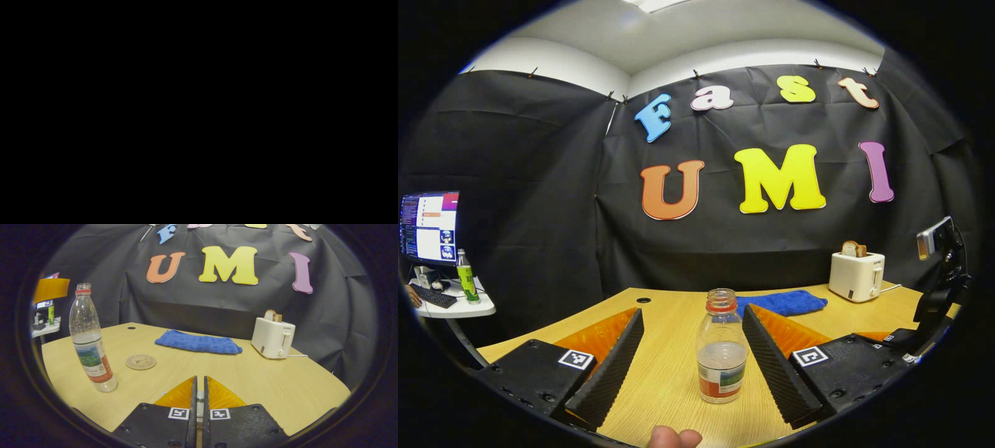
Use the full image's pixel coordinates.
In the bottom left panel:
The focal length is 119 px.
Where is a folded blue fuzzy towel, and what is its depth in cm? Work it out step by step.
Location: (198, 342)
Endpoints: (160, 336), (242, 349)
Size in the image = √((242 − 160)² + (349 − 336)²) = 83 px
Actual size ≈ 34.9 cm
Distance = focal length × actual size / size in the image = 119 × 34.9 / 83 = 50.0 cm
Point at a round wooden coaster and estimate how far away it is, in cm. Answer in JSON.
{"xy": [140, 361], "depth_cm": 29.3}
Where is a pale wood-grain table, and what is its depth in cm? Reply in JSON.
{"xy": [260, 382], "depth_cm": 26.4}
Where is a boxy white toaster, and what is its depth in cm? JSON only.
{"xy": [273, 338], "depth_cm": 40.7}
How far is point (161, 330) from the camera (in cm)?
71.4
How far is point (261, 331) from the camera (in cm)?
49.8
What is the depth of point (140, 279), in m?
0.93
